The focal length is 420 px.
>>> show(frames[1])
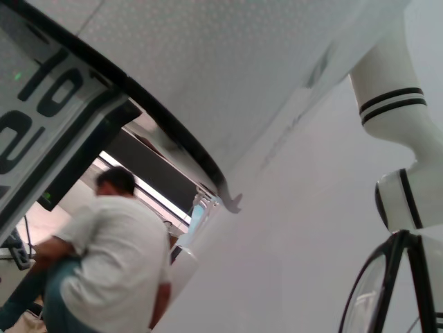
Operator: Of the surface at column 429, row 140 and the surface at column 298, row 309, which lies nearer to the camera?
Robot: surface at column 429, row 140
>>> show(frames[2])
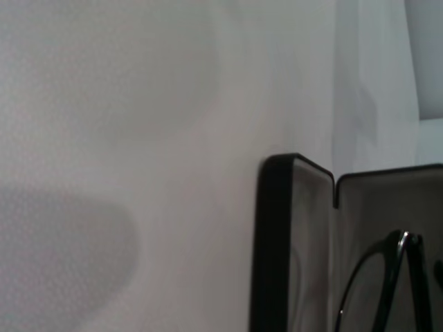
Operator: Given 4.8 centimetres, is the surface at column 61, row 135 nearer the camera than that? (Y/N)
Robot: N
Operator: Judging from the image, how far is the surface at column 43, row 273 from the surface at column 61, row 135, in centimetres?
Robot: 3.0
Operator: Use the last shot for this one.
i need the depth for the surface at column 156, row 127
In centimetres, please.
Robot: 12.1
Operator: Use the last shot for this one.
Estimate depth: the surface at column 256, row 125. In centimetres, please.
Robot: 17.9
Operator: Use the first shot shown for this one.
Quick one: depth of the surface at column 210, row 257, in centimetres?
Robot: 79.9
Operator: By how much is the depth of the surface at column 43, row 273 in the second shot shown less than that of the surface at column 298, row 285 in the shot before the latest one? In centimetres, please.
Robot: 67.1
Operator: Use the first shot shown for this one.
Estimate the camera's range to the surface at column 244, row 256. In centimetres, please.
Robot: 78.9
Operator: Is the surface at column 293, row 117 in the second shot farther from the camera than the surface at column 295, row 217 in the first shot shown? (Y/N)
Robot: N
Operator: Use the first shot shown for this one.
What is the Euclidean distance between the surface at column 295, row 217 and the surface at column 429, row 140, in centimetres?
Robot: 42.1
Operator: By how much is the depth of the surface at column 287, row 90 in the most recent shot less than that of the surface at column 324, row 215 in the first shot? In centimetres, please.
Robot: 57.5
